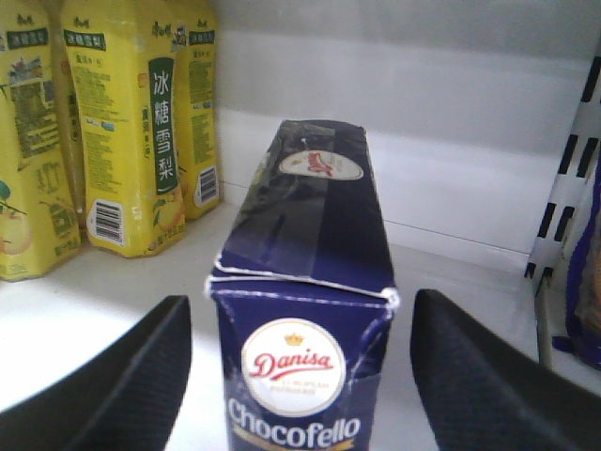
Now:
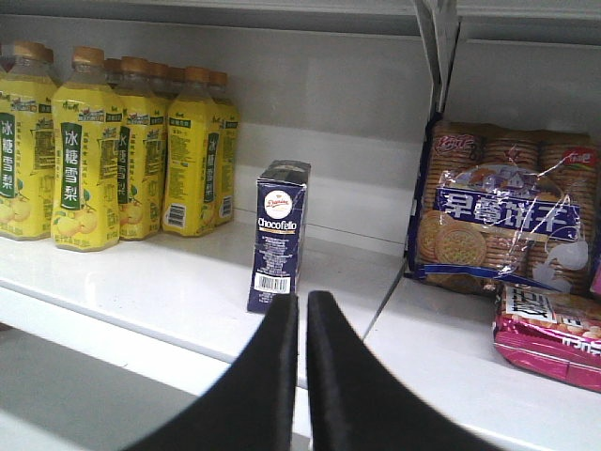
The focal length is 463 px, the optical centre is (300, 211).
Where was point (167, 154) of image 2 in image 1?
[75, 104]
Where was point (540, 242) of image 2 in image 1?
out of view
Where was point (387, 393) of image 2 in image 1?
on the gripper
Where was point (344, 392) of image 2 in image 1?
on the gripper
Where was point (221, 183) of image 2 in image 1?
[191, 149]
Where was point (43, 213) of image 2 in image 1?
out of view
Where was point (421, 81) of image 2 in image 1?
out of view
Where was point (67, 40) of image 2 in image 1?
out of view
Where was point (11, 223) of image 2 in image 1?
out of view
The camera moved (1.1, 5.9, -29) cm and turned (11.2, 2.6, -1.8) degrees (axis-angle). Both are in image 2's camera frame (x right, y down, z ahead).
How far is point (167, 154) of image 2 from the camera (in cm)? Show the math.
In image 1: (75, 104)
Lens distortion: small
With the camera's turn undone = (75, 104) rotated by (-11.2, -2.6, 1.8) degrees = (57, 188)
Shift in x = 57 - 167 = -110 px
Pixels from centre = 57 - 300 = -243 px
Depth = (focal length × move right - pixels from centre × move ahead) / shift = (463 × 1.1 - (-243) × (-29)) / (-110) = (509.3 - 7047) / (-110) = -6537.7 / (-110) = 59.4 cm
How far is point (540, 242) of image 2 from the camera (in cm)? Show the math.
In image 1: out of view, so can't triangulate
Estimated depth ≈ 47.4 cm
